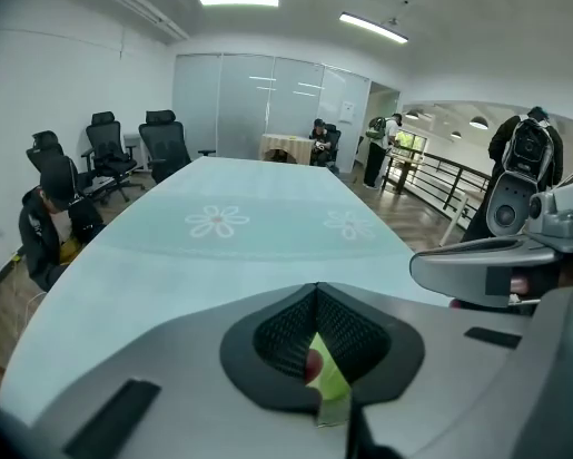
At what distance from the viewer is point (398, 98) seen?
8.968 ft

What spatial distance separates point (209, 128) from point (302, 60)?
2.282m

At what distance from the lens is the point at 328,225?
44.6cm

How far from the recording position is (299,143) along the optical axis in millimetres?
2407

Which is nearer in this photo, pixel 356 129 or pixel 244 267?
pixel 244 267

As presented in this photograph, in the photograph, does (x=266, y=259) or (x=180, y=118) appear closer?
(x=266, y=259)

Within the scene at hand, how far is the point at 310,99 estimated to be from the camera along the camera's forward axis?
276.9 centimetres

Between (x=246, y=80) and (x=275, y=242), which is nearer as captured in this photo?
(x=275, y=242)

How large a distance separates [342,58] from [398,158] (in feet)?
7.883

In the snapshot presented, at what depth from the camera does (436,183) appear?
2.487 metres

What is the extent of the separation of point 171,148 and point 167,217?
1594 mm

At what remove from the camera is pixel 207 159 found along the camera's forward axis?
86.8 cm

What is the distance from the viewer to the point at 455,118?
1.999 metres

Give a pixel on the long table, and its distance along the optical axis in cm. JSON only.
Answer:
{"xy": [230, 245], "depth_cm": 35.5}

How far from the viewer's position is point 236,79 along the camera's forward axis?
96.54 inches

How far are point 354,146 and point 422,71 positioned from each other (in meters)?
2.378

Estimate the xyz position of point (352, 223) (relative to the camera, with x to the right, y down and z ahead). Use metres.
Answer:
(0.188, -0.015, 0.462)

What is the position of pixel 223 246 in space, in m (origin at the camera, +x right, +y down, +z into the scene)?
(-0.131, 0.037, 0.348)
